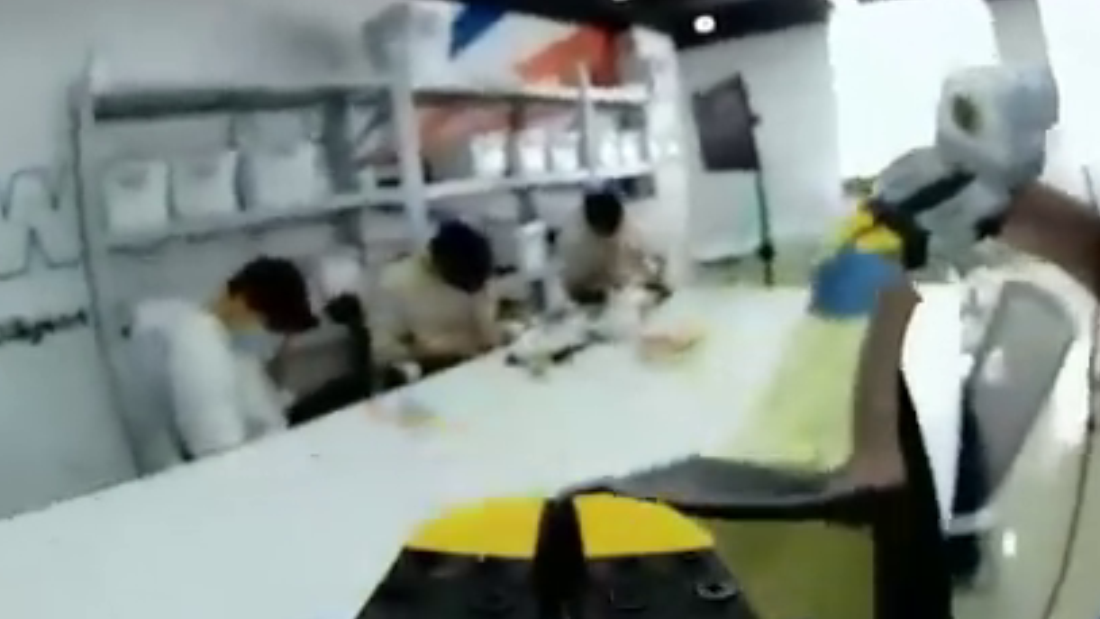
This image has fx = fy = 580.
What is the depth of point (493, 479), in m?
0.872
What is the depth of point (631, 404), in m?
1.117
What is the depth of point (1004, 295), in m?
1.052
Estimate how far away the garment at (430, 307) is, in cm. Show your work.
Physical size ≈ 46.8 cm
Endpoints: (372, 312), (496, 302)
Apparent size = √((496 − 372)² + (312 − 302)²) = 124 px
Depth = focal length × physical size ÷ apparent size = 580 × 46.8 ÷ 124 = 218.9 cm
